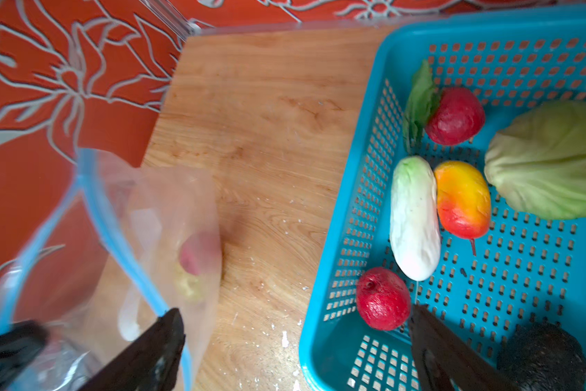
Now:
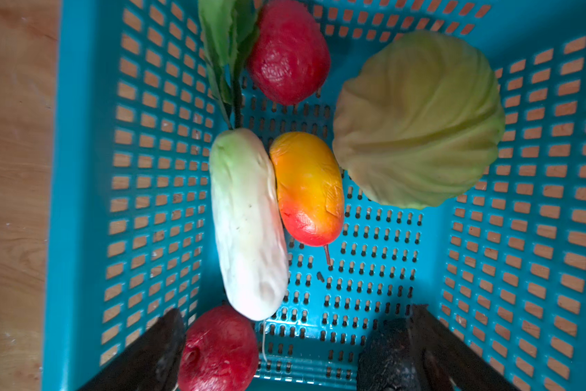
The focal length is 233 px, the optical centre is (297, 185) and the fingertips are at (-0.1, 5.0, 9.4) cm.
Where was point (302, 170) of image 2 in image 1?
[459, 181]
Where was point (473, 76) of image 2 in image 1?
out of view
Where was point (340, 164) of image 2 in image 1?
[490, 180]
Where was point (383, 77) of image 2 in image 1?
[528, 123]
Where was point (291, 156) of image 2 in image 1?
[451, 173]
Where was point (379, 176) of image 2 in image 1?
[523, 184]
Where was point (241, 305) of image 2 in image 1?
[404, 264]
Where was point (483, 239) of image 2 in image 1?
out of view
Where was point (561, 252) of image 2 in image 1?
out of view
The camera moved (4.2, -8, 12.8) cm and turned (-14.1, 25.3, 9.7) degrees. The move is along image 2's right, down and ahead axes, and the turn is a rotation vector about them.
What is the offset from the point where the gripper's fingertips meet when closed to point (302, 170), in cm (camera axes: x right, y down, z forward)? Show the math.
In image 1: (459, 181)
Lens distortion: small
Corrected for the turn = (459, 181) rotated by (14.1, -25.3, -9.7) degrees = (333, 111)
Parallax in y = 111 − 170 = -59 px
Pixels from centre = 111 − 185 = -74 px
Depth = (focal length × move down − pixels from centre × move ahead) / parallax = (233 × (-8) − (-74) × 12.8) / (-59) = (-1864 − (-947.2)) / (-59) = -916.8 / (-59) = 15.5 cm
Right of the camera = (x − centre x) × depth / focal length = (302 − 297) × 15.5 / 233 = 0.3 cm
Down from the camera = (y − centre y) × depth / focal length = (170 − 185) × 15.5 / 233 = -1.0 cm
From the fingertips = (right, down, depth) − fingertips = (0.3, -1.0, 15.5) − (-0.1, 5.0, 9.4) = (0.4, -6.0, 6.1) cm
If I closed now, would that point be between the fingertips? no
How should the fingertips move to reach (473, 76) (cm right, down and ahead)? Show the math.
In image 1: out of view, so can't triangulate
Depth by eye ≈ 11.6 cm
Right of the camera ≈ 8.8 cm
Down from the camera ≈ -5.1 cm
From the fingertips = (right, down, depth) − fingertips = (8.8, -5.1, 11.6) − (-0.1, 5.0, 9.4) = (8.9, -10.1, 2.2) cm
If I closed now, would that point be between the fingertips? no
